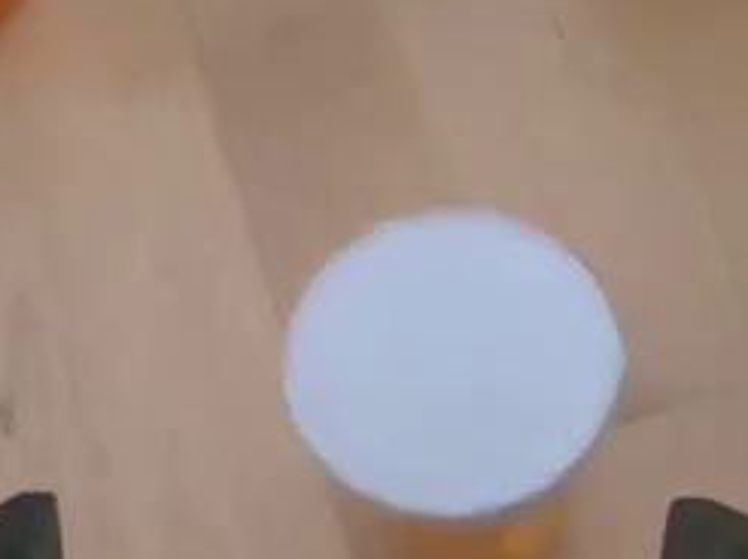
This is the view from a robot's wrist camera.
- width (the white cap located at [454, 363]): 5cm
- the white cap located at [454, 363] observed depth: 14cm
